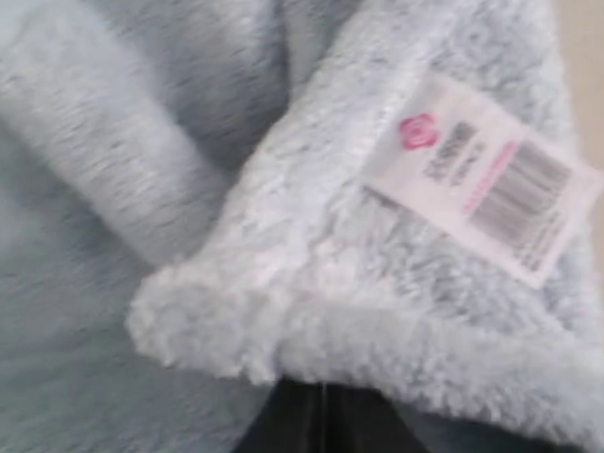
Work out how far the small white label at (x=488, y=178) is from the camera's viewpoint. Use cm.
Somewhere near 14.2 centimetres.
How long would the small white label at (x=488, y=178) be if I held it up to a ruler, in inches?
around 1.7 inches
